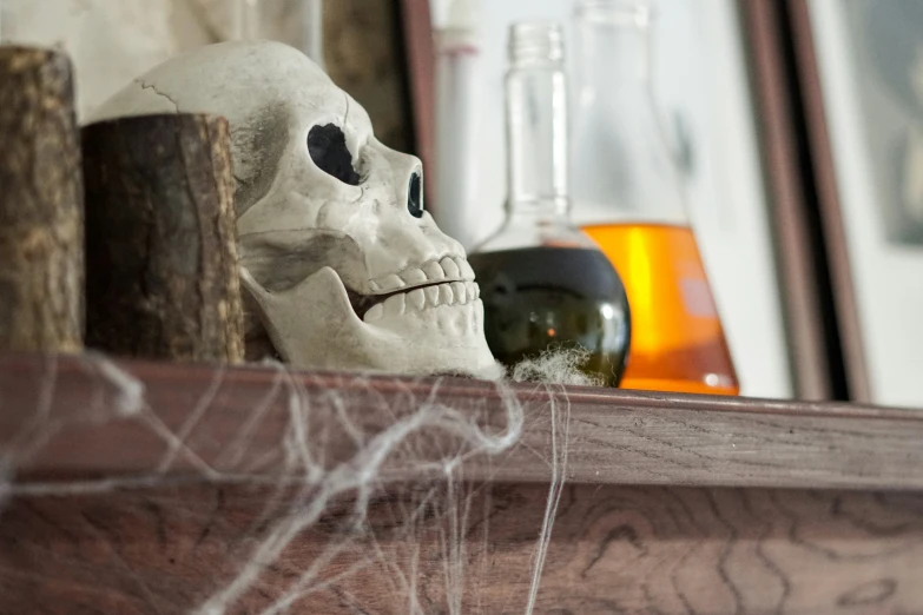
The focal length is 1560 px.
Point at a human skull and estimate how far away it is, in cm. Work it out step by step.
Location: (327, 216)
Endpoints: (196, 53), (475, 375)
Span in pixels = √((475 − 196)² + (375 − 53)²) = 426 px
Physical span ≈ 19.6 cm
Depth = focal length × physical span ÷ span in pixels = 1560 × 19.6 ÷ 426 = 71.8 cm
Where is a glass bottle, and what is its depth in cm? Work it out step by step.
Location: (541, 231)
Endpoints: (527, 22), (591, 376)
Span in pixels = √((591 − 527)² + (376 − 22)²) = 360 px
Physical span ≈ 18.8 cm
Depth = focal length × physical span ÷ span in pixels = 1560 × 18.8 ÷ 360 = 81.5 cm
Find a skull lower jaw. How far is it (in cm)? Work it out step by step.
Location: (377, 343)
Endpoints: (262, 315), (493, 357)
Span in pixels = √((493 − 262)² + (357 − 315)²) = 235 px
Physical span ≈ 10.6 cm
Depth = focal length × physical span ÷ span in pixels = 1560 × 10.6 ÷ 235 = 70.4 cm
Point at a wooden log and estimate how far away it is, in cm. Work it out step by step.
Location: (163, 239)
Endpoints: (151, 117), (175, 359)
Span in pixels = √((175 − 151)² + (359 − 117)²) = 243 px
Physical span ≈ 9.9 cm
Depth = focal length × physical span ÷ span in pixels = 1560 × 9.9 ÷ 243 = 63.6 cm
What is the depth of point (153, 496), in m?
0.635
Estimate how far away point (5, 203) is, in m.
0.587
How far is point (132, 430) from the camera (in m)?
0.575
